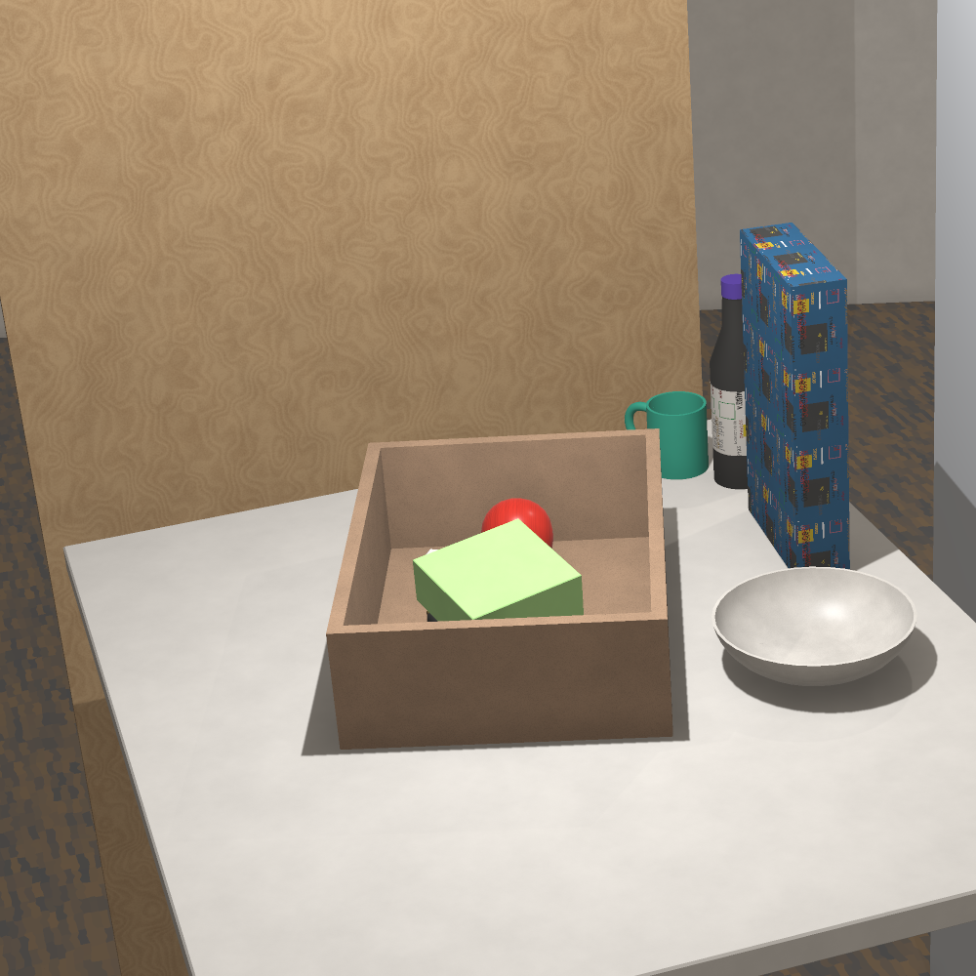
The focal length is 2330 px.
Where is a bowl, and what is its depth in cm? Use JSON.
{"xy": [814, 625], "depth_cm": 222.8}
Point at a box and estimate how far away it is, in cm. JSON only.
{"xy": [795, 395], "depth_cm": 223.4}
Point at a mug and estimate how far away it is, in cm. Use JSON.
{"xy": [676, 431], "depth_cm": 252.8}
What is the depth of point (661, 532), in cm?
217.9
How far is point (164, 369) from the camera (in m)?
2.69
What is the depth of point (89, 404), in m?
2.67
